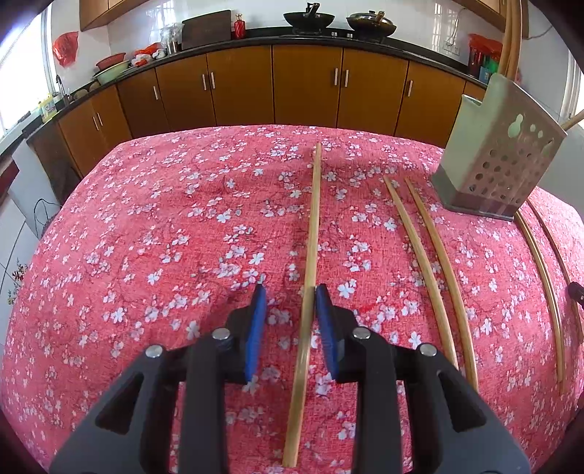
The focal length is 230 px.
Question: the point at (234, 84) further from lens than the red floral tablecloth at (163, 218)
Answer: yep

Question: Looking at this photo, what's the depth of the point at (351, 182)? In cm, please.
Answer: 19.5 cm or so.

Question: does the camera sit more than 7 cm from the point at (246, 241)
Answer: yep

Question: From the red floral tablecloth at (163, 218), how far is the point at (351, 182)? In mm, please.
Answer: The distance is about 168 mm.

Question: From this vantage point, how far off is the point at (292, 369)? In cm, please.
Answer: Somewhere near 10.2 cm.

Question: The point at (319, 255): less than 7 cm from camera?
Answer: nope

